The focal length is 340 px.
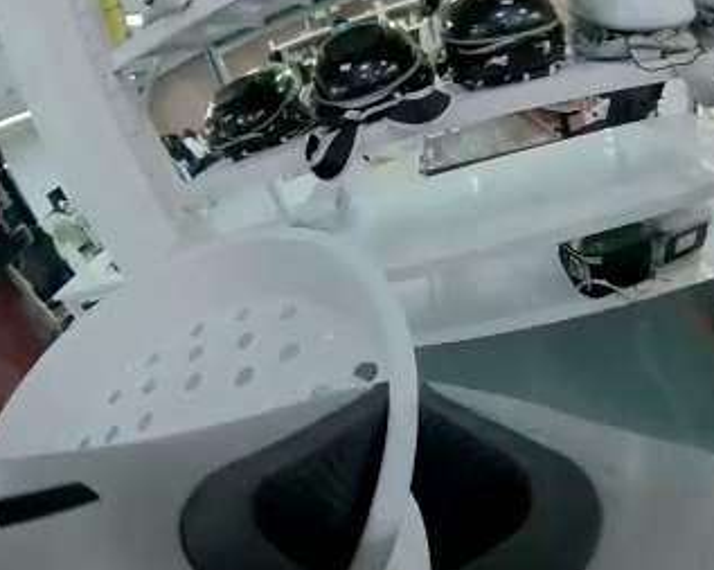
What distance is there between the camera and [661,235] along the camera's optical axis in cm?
97.9

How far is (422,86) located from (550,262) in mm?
1008

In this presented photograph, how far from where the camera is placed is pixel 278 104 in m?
0.954

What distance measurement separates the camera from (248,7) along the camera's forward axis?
754 mm

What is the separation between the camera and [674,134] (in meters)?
0.910

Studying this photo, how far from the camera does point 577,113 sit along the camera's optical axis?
4.438ft

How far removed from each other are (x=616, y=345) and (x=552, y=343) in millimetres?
194

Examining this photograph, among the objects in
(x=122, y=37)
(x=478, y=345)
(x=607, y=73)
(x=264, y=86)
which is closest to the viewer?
(x=607, y=73)

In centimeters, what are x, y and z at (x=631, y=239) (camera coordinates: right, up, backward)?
(97.8, 12.6, -99.1)

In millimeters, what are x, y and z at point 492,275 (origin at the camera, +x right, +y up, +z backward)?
(602, 28, -1459)

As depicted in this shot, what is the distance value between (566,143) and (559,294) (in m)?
0.630

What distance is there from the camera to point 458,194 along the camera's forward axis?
116.6 centimetres

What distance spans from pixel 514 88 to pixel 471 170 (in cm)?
64.8

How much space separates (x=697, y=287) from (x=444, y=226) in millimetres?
906

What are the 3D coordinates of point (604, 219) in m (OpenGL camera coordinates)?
(0.683, 0.159, -0.788)

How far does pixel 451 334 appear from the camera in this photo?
1333 millimetres

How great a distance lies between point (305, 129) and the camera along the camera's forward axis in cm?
99.8

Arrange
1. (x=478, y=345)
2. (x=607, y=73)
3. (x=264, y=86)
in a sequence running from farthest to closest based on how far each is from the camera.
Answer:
(x=478, y=345)
(x=264, y=86)
(x=607, y=73)

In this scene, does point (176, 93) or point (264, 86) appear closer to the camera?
point (264, 86)

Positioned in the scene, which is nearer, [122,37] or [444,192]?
[122,37]

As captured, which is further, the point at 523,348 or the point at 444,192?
the point at 444,192

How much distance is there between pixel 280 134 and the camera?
37.52 inches

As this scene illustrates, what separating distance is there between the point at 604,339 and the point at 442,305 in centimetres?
68.6
